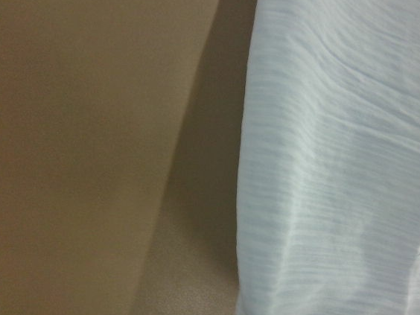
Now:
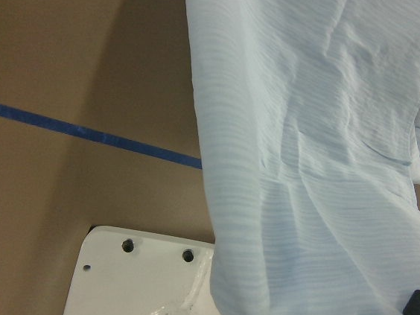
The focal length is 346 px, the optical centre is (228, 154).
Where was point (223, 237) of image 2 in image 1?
moved
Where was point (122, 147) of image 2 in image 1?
out of view
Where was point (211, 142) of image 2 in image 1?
moved
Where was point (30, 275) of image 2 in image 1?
out of view
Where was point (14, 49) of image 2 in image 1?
out of view
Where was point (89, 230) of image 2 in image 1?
out of view
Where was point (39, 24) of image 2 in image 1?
out of view
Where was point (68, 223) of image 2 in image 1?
out of view
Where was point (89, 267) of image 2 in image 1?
out of view
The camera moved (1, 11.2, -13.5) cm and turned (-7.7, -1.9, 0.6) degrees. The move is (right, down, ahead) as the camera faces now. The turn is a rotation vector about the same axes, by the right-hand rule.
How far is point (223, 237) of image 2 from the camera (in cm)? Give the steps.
In image 1: it moved, so can't triangulate
Depth ≈ 16.4 cm
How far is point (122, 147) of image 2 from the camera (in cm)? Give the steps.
In image 1: out of view, so can't triangulate
Depth ≈ 31.8 cm
